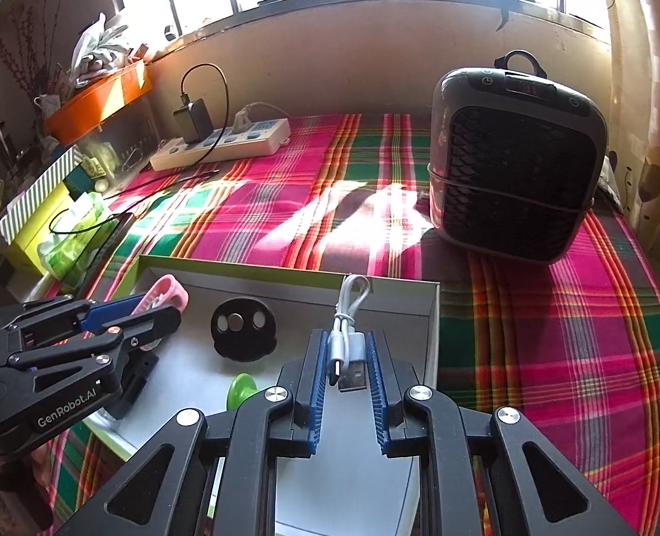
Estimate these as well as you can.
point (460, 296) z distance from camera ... 18.3 centimeters
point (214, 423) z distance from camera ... 6.9 centimeters
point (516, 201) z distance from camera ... 14.7 centimeters
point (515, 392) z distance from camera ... 13.3 centimeters
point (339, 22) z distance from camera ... 33.2 centimeters
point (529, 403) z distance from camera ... 12.5 centimeters
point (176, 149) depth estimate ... 40.2 centimeters
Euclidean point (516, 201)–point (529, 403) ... 12.2 centimeters
